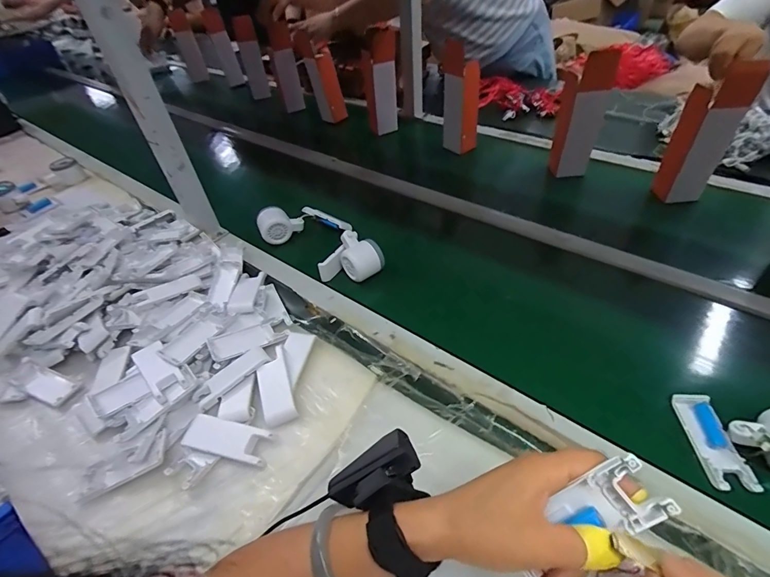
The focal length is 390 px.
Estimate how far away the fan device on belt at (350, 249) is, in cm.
70.4
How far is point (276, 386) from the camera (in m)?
0.485
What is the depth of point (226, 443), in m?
0.444
